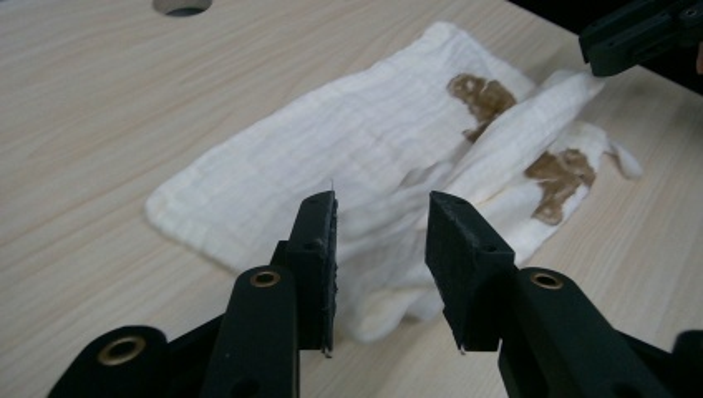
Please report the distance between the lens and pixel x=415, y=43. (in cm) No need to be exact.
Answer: 31 cm.
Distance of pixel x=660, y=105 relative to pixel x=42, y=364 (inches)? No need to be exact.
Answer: 17 in.
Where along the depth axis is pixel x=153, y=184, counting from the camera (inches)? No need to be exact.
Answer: 8 in.
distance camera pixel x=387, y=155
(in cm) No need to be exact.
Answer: 23 cm.
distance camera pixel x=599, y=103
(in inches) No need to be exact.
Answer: 11 in.
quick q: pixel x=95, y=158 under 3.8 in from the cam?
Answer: Nope.
